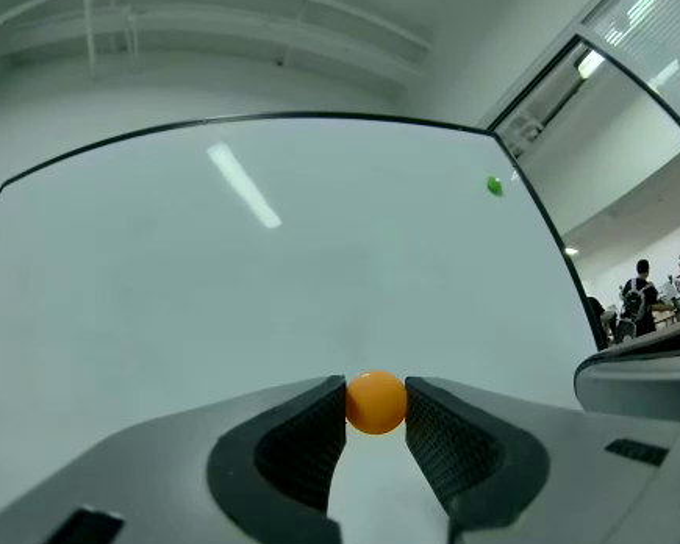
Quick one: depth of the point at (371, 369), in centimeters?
20.4 cm

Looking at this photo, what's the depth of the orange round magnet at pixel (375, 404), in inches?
3.9 in

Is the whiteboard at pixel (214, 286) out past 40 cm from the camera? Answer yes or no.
no

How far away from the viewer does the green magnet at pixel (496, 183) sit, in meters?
0.311 m

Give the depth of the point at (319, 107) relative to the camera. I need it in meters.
1.479 m

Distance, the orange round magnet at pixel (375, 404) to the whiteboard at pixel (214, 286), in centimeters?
19.3 cm

